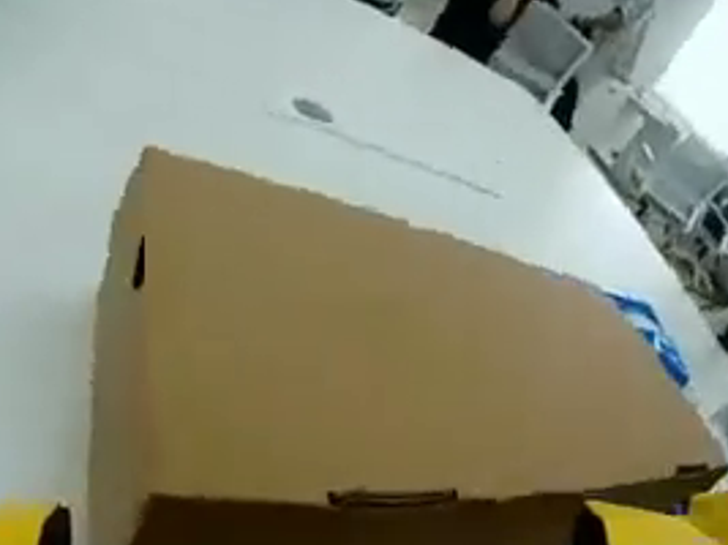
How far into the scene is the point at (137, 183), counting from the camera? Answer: 206 millimetres
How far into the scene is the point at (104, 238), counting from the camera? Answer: 291 millimetres
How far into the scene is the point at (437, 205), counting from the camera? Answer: 538 millimetres
